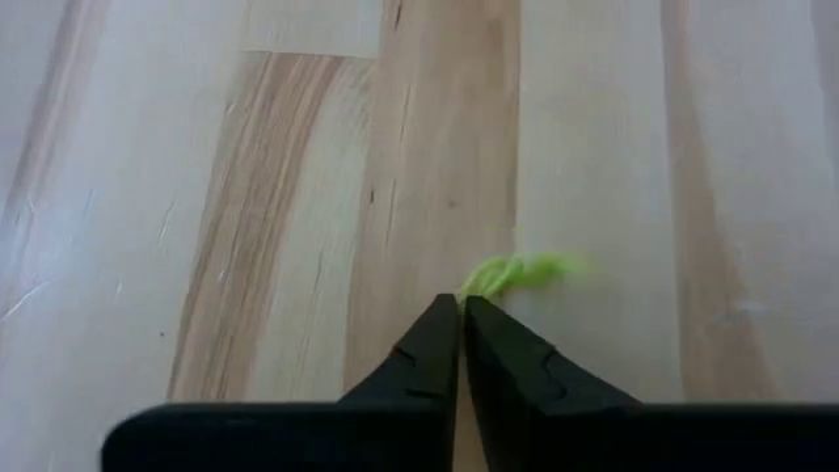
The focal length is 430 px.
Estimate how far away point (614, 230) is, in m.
0.115
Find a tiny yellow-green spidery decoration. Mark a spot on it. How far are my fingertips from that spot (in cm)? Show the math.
Where the fingertips would meet: at (462, 314), depth ≈ 11.0 cm
Tiny yellow-green spidery decoration: at (519, 273), depth ≈ 11.3 cm
Ahead = object depth − fingertip depth = 11.3 − 11.0 = 0.3 cm
Right of the fingertips ≈ 1.6 cm
Down from the fingertips ≈ -1.0 cm
Distance = √(ahead² + right² + down²) = √(0.3² + 1.6² + (-1.0)²) = 1.9 cm
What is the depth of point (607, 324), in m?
0.110
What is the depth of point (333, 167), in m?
0.120
